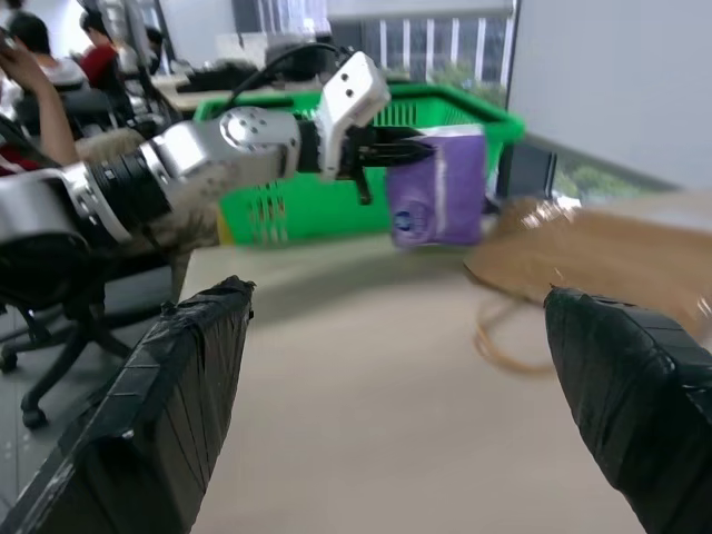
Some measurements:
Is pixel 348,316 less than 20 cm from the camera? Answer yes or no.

no

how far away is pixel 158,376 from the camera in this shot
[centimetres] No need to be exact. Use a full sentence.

The distance from the camera to pixel 158,376 is 6 cm.

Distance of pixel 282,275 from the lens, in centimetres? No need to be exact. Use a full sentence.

In camera coordinates, pixel 282,275 has a depth of 44 cm.

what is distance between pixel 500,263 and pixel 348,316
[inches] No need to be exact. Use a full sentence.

A string stretched from pixel 500,263 to pixel 348,316 would measure 6 in.

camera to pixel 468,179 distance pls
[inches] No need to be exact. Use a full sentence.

Looking through the camera, pixel 468,179 is about 16 in away.

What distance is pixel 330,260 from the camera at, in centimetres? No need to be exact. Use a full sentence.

In this image, the depth of pixel 330,260 is roughly 46 cm.

